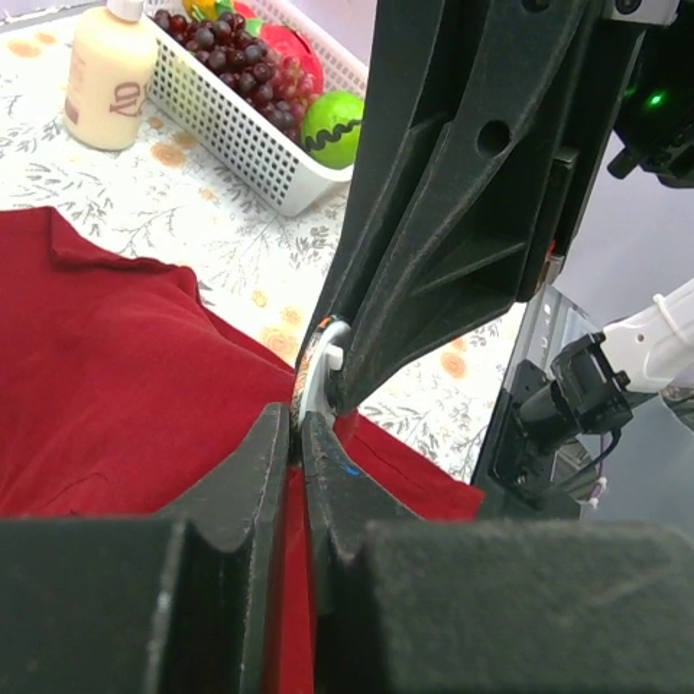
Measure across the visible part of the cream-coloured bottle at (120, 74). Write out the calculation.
True span ≈ 7.6 cm
Edge pixels: (69, 68), (150, 78)
Span in pixels = √((150 − 69)² + (78 − 68)²) = 82 px
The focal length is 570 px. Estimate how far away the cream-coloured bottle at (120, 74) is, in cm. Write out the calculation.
Distance from the camera = focal length × true span ÷ span in pixels = 570 × 7.6 ÷ 82 = 52.8 cm
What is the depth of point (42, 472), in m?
0.393
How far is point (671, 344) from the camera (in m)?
0.489
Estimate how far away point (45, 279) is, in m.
0.478
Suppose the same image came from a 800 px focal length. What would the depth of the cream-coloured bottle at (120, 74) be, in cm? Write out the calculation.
Distance from the camera = focal length × true span ÷ span in pixels = 800 × 7.6 ÷ 82 = 74.1 cm
